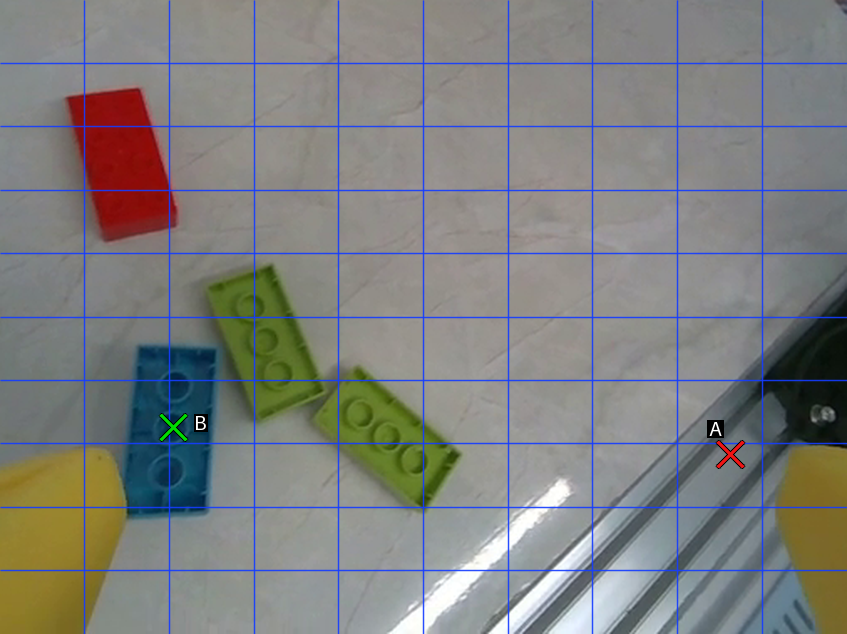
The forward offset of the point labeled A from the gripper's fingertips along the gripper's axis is 20.9cm.
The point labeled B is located 19.3cm from the end effector's fingertips.
